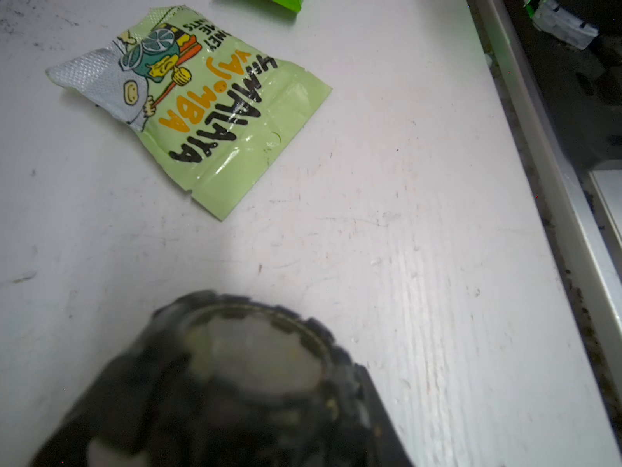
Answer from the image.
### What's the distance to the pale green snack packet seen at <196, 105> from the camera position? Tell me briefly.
0.131 m from the camera.

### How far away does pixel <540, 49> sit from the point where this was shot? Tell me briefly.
0.144 m or so.

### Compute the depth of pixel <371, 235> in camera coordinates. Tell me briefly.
Maybe 0.119 m.

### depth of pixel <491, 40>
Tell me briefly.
The depth is 0.160 m.

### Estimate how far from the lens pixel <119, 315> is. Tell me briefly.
It's roughly 0.114 m from the lens.

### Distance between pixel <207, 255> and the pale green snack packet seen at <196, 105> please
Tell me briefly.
roughly 0.069 m

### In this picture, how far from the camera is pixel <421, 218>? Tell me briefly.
0.121 m, roughly.

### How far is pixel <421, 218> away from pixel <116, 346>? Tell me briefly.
Somewhere around 0.139 m.

